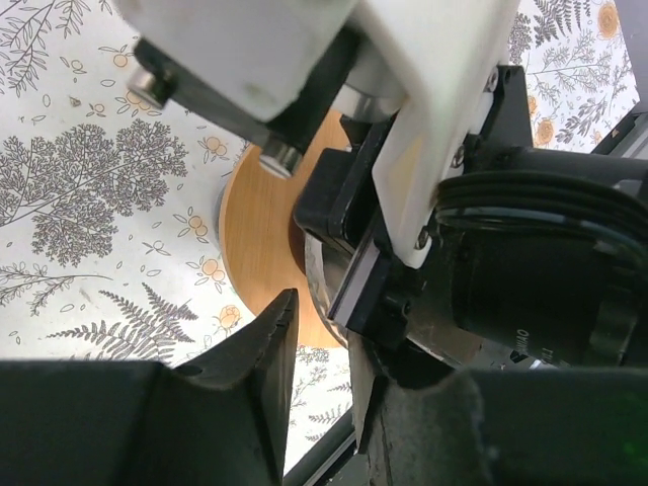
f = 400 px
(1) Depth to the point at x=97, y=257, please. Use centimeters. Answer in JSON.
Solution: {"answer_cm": 27.4}
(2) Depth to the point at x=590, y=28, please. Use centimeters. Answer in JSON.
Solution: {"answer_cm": 47.7}
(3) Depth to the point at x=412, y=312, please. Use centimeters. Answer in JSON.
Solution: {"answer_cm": 8.8}
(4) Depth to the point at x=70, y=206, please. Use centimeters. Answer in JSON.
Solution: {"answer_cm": 26.3}
